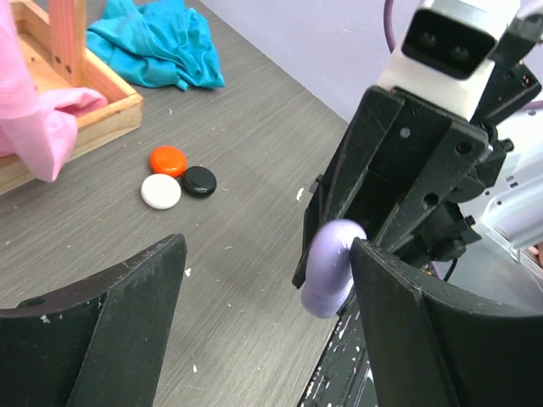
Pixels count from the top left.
Query: Relative to the hand, does the black puck at [198, 181] fall on the left or right?
A: right B: left
Result: B: left
Query: Along the approach axis only, how far from the fingertips to the white puck at [161, 190]?
A: 20.0 cm B: 8.4 cm C: 13.0 cm
Result: A: 20.0 cm
Query: After a 30 cm push forward along its pointing axis, is the end effector still shy of the black puck at [198, 181]?
A: No B: Yes
Result: A: No
Query: Need the left-right offset of the white puck at [161, 190] wrt the fingertips.
A: left by 13.9 cm B: right by 13.9 cm
Result: A: left by 13.9 cm
